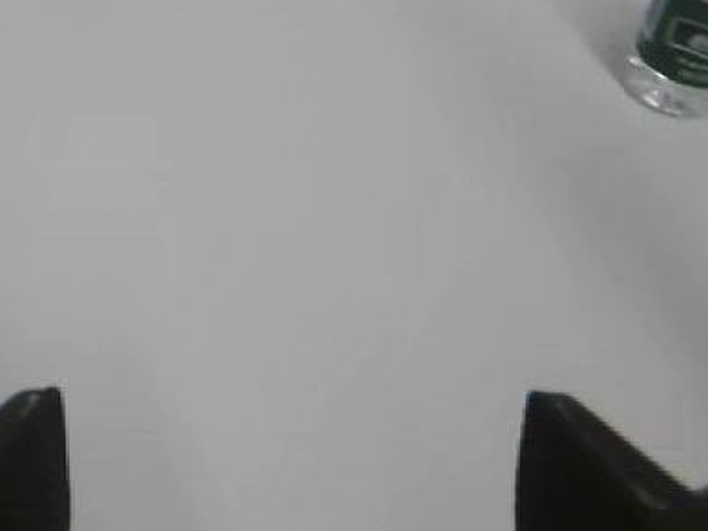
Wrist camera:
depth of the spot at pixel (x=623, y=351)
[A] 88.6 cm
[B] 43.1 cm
B
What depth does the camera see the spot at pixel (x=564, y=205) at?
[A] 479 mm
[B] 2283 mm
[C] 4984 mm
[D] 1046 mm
A
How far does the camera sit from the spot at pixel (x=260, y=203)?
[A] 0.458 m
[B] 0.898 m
A
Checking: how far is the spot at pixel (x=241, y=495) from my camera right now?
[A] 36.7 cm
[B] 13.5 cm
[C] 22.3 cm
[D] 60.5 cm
A
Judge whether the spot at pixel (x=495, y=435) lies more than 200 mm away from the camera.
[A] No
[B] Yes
B
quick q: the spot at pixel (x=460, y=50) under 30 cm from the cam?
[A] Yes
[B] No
B
